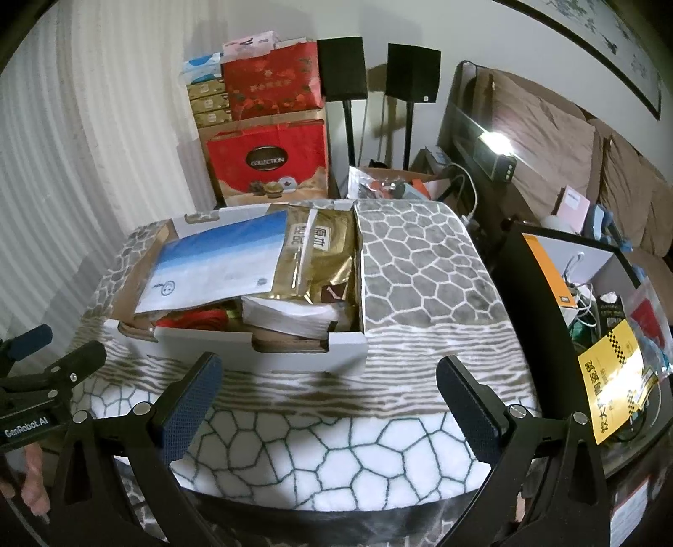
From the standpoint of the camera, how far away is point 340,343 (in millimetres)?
168

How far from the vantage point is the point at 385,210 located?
0.388 metres

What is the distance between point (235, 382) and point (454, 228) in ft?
1.157

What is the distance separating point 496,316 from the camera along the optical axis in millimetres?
243

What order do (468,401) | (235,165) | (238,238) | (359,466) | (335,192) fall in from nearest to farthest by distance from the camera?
(468,401) < (359,466) < (238,238) < (235,165) < (335,192)

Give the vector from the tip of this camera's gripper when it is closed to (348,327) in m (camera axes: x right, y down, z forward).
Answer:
(0.013, 0.004, 0.080)

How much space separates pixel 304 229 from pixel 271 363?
0.123m

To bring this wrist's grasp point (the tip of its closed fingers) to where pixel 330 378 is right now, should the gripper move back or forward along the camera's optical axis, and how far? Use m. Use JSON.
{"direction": "forward", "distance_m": 0.083}

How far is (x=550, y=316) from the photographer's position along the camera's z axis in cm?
20.0

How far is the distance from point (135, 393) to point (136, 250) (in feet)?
0.924

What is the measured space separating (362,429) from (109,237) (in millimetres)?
604

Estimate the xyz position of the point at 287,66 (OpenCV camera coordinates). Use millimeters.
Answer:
(-118, -571, 520)

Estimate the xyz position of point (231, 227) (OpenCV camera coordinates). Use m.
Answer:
(-0.105, -0.055, 0.258)

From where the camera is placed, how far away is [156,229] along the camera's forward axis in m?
0.400

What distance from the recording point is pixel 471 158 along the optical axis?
2.082 feet

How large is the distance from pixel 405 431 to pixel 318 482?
0.078 m

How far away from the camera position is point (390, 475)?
14.8 cm

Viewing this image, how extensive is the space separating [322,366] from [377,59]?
1.109m

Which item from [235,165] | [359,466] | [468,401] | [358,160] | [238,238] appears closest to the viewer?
[468,401]

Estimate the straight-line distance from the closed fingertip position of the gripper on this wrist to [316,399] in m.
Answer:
0.095

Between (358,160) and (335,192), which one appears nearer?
(335,192)

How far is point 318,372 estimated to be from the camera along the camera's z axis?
0.215m

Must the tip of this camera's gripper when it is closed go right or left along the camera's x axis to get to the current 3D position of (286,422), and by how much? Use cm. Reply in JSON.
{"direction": "left", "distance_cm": 3.7}

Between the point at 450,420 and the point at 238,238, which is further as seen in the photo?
the point at 238,238

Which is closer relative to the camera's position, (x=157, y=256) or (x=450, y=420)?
(x=450, y=420)

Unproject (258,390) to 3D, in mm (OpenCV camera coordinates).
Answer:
(-63, 97, 204)

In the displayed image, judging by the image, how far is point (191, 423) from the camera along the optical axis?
0.070m
